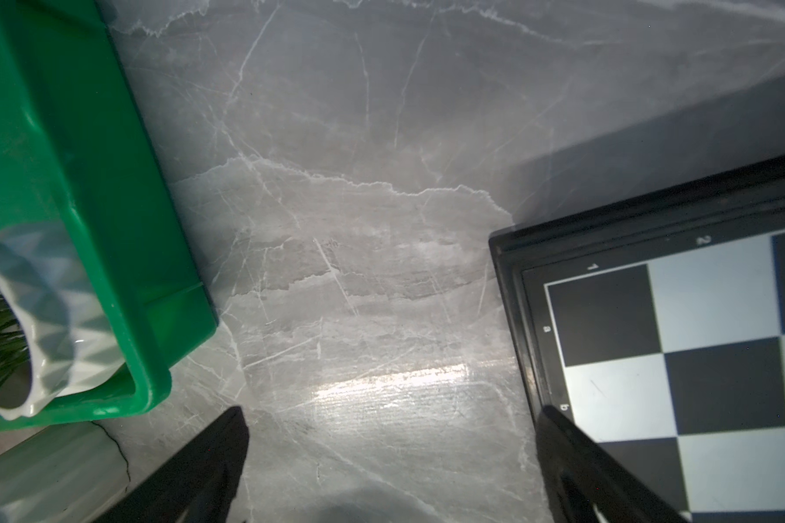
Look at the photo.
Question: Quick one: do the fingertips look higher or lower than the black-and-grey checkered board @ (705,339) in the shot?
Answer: In the shot, the fingertips appear lower than the black-and-grey checkered board @ (705,339).

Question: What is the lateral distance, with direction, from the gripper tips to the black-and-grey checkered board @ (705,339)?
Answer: Around 12cm right.

